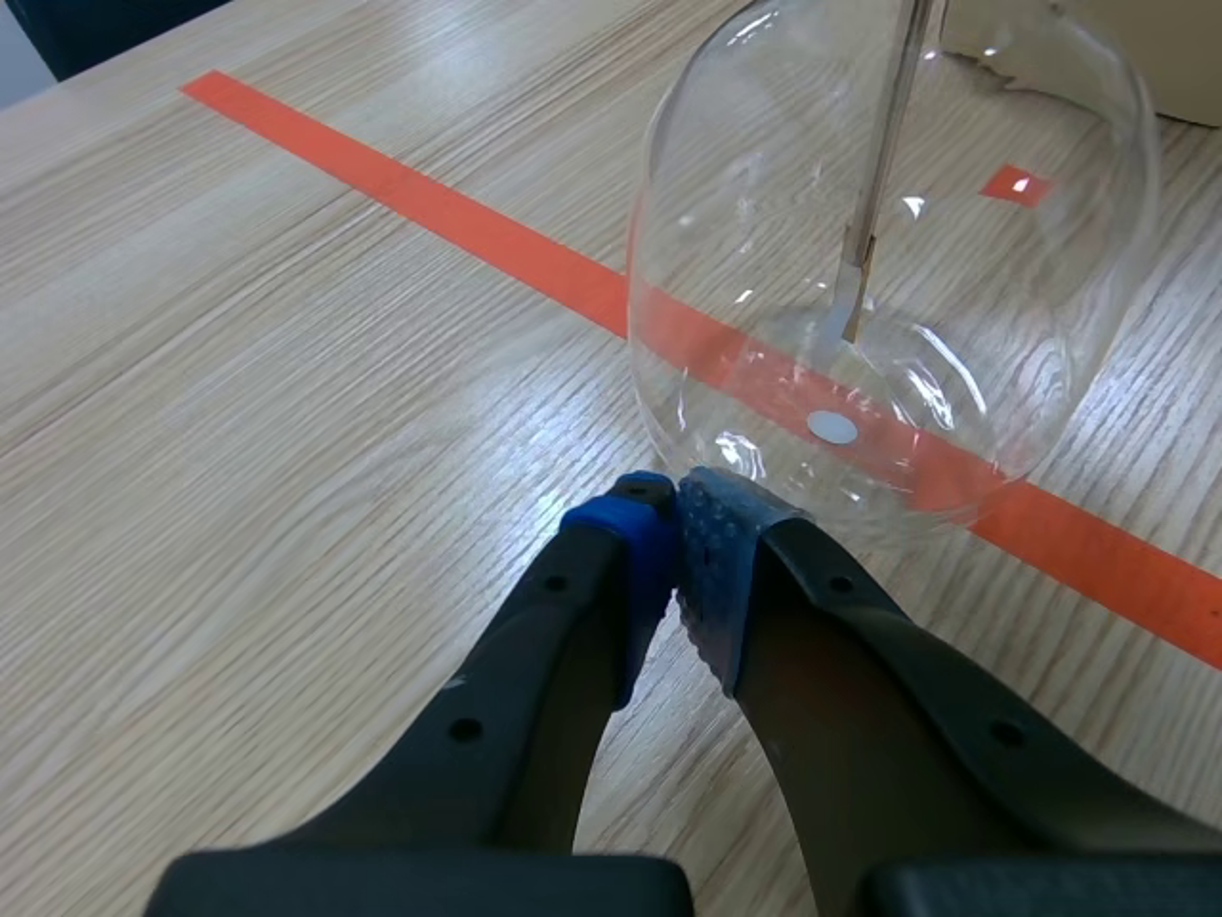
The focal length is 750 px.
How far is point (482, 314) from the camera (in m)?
0.223
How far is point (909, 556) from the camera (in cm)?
16.3
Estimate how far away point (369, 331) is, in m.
0.224
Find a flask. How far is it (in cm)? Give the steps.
Location: (898, 287)
Edge pixels: (629, 273), (1144, 273)
Size in the image = 1144 - 629 = 515 px
Actual size ≈ 14.4 cm
Distance from the camera = focal length × actual size / size in the image = 750 × 14.4 / 515 = 21.0 cm
